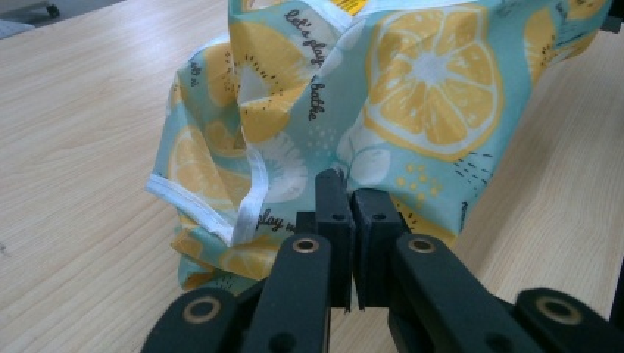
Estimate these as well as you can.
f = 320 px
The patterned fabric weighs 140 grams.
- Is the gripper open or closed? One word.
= Closed
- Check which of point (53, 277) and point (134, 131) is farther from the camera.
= point (134, 131)
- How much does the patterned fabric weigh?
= 140 grams
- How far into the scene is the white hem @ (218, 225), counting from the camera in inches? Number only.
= 5.8
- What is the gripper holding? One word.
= Fabric
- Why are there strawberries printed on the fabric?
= The fabric is printed with citrus slices, not strawberries.
